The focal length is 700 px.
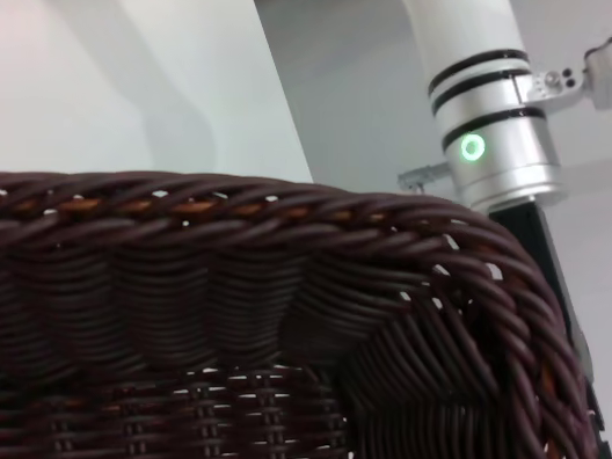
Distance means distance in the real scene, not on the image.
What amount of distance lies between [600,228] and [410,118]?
1.039 feet

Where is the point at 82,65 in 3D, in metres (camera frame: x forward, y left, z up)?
(0.483, 0.154, 0.113)

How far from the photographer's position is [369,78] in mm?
1077

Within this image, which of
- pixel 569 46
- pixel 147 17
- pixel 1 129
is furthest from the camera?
pixel 569 46

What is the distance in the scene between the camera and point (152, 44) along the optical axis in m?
0.55

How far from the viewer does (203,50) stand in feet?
2.00

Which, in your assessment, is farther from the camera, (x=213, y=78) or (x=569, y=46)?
(x=569, y=46)

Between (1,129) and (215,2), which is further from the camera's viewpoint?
(215,2)

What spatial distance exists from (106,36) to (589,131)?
0.88 m

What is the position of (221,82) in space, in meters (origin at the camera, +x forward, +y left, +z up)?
(0.629, 0.076, 0.132)

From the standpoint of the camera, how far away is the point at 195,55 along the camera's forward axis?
23.63 inches

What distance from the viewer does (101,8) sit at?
505mm

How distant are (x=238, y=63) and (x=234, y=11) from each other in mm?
50

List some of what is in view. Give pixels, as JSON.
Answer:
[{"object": "brown basket", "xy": [262, 224]}]

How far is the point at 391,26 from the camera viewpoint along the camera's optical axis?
3.344 feet

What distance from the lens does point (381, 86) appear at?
107.5 cm

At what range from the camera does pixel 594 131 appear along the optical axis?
1.15m

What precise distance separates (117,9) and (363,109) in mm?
636
